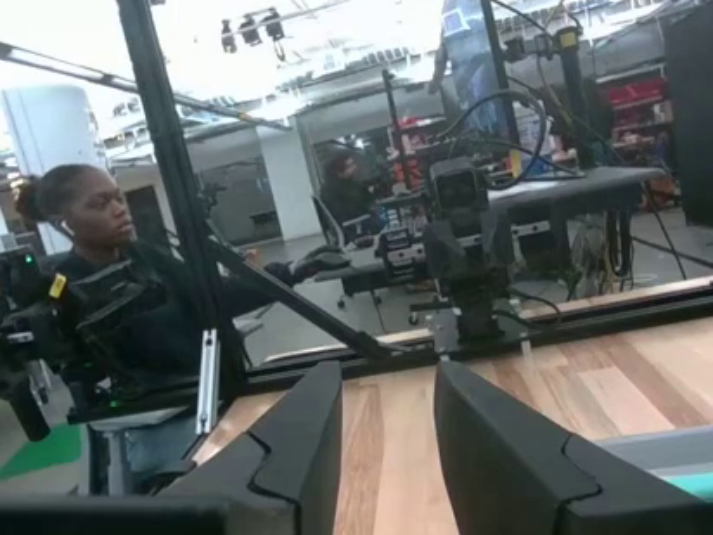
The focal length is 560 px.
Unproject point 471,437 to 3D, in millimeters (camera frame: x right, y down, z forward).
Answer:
(17, 25, 83)

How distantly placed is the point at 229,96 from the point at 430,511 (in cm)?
476.2

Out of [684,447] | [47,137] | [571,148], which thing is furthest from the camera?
[47,137]

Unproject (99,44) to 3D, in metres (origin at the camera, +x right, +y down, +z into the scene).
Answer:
(-1.968, -1.706, 4.266)

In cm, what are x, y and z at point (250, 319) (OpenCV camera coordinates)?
(-17.6, 8.6, 92.1)

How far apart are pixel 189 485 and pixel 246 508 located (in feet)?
0.08

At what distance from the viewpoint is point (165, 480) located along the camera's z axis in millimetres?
599

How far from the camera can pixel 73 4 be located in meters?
4.05

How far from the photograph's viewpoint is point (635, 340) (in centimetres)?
70.2

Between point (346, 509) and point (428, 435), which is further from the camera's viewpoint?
point (428, 435)

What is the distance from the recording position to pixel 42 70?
4.18 meters

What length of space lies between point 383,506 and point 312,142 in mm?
4562

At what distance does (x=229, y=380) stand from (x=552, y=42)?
137.9 cm

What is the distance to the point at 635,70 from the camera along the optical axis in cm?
434.0

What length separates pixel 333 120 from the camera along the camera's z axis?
4749mm

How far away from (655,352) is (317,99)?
4.43 m

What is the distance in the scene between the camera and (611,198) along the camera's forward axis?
1256 millimetres

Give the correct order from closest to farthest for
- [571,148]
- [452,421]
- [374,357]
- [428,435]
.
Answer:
[452,421] < [428,435] < [374,357] < [571,148]

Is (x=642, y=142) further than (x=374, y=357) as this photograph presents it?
Yes

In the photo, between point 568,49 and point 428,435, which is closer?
point 428,435

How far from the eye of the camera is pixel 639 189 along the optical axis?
123.5cm

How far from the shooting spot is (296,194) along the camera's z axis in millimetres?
4874

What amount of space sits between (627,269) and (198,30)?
13.565ft
